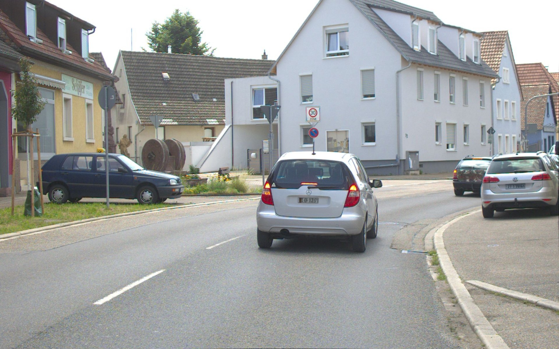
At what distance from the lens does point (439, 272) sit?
13536mm

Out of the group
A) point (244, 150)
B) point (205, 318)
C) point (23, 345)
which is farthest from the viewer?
point (244, 150)

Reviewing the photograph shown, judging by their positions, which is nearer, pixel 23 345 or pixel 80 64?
pixel 23 345

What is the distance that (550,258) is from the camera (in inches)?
543

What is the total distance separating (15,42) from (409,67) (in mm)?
28391

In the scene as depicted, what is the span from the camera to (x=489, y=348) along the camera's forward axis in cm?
814

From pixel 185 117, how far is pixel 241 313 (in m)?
68.4

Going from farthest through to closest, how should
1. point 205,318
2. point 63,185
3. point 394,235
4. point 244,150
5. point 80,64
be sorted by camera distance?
point 244,150
point 80,64
point 63,185
point 394,235
point 205,318

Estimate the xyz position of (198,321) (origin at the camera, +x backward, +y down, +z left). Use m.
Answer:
(-9.36, 1.40, 0.74)

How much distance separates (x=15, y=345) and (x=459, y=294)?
5344 mm

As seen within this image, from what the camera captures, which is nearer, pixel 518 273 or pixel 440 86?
pixel 518 273

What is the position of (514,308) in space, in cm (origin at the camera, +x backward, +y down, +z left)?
(-1009, 138, -239)

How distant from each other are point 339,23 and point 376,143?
7.53 meters

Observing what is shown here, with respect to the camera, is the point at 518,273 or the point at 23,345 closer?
the point at 23,345

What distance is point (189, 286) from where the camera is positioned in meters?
11.6

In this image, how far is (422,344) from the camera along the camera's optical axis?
27.3 feet

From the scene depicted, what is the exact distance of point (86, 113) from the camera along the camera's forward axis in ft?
133

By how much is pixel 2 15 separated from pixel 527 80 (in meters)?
52.0

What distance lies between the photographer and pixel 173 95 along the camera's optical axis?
79.1 meters

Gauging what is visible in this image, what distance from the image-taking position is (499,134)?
5950 cm

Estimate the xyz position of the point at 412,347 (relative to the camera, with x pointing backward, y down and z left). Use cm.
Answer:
(-811, 143, -109)

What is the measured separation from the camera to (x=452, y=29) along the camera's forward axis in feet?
214

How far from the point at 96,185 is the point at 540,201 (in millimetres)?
11997
